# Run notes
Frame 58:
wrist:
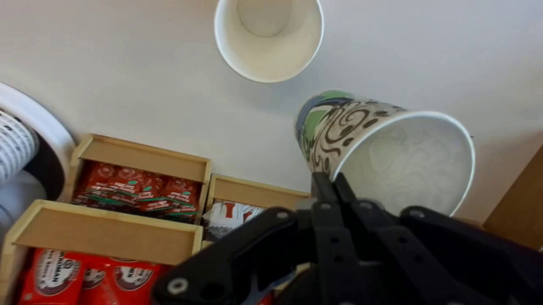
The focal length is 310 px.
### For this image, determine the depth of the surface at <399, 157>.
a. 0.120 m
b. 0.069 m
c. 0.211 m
c. 0.211 m

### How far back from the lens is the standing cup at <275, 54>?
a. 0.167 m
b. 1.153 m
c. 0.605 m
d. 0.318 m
d. 0.318 m

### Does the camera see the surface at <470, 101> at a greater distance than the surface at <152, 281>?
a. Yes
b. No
a. Yes

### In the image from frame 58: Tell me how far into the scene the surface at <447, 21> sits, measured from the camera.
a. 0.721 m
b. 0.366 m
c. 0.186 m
b. 0.366 m

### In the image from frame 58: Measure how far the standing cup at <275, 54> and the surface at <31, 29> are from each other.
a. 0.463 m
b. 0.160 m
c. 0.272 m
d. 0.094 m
c. 0.272 m

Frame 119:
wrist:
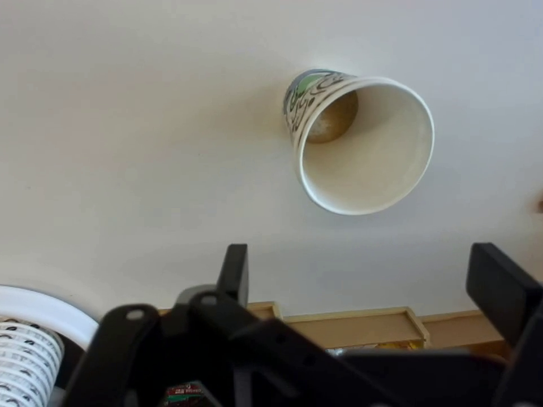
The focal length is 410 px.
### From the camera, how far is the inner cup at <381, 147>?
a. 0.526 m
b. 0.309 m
b. 0.309 m

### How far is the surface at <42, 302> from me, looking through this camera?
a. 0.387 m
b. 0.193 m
a. 0.387 m

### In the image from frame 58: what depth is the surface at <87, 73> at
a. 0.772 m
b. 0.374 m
b. 0.374 m

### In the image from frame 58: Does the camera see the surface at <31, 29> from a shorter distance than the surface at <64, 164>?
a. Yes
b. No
a. Yes

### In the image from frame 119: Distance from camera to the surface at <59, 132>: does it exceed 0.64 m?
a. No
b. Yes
a. No

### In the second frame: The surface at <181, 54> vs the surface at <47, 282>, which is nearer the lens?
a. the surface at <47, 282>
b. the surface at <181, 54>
b. the surface at <181, 54>

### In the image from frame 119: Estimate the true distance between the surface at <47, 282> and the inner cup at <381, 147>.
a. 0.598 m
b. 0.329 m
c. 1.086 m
b. 0.329 m

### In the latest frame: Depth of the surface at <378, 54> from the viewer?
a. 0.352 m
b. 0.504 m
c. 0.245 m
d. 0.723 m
a. 0.352 m

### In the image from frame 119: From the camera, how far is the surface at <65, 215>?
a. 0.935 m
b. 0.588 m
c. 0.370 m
c. 0.370 m

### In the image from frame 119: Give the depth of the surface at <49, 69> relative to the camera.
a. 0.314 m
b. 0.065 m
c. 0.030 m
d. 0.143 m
a. 0.314 m

